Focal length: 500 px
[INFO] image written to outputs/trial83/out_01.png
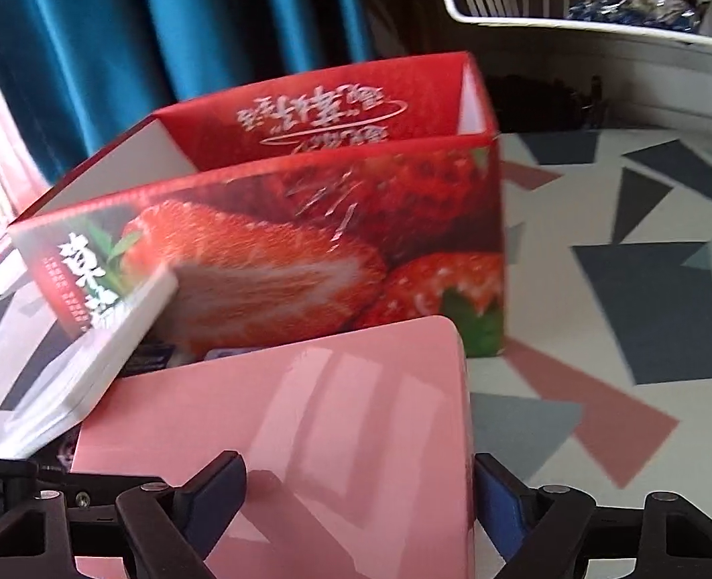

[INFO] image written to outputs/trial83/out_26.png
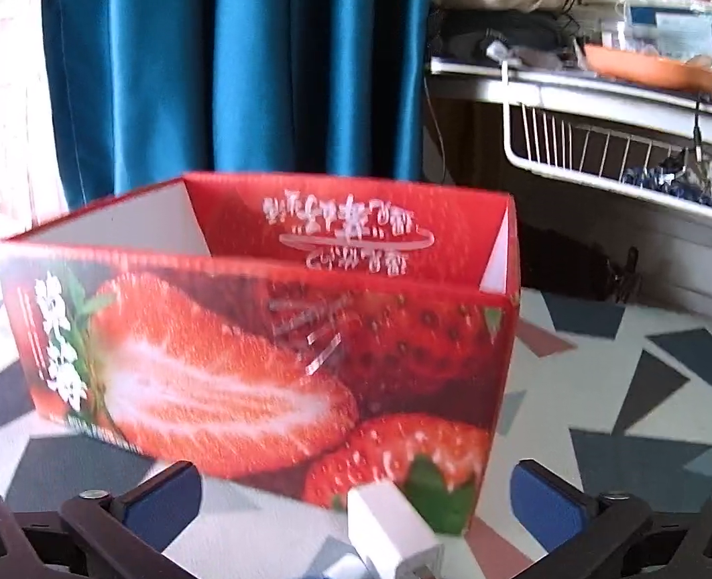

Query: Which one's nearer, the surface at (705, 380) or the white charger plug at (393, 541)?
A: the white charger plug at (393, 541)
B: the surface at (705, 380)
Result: A
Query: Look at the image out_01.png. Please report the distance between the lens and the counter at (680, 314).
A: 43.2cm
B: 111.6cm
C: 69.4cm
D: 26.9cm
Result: D
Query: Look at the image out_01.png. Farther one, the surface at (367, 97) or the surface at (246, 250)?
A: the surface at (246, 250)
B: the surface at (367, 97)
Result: B
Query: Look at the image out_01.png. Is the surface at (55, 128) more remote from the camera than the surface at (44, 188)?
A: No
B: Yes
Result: A
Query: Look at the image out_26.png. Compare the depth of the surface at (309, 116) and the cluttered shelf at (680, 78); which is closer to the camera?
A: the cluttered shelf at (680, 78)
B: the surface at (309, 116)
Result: A
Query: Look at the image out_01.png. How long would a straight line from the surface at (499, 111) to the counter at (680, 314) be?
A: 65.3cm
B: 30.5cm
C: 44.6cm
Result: A
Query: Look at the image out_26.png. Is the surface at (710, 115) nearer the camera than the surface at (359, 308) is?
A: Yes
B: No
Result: B
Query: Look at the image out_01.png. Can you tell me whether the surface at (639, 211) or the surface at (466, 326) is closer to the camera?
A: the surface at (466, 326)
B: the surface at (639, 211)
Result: A
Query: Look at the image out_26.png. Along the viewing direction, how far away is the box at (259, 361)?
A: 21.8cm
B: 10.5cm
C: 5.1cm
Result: A
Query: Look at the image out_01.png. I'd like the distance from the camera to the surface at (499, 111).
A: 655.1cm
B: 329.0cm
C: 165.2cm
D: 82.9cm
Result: D
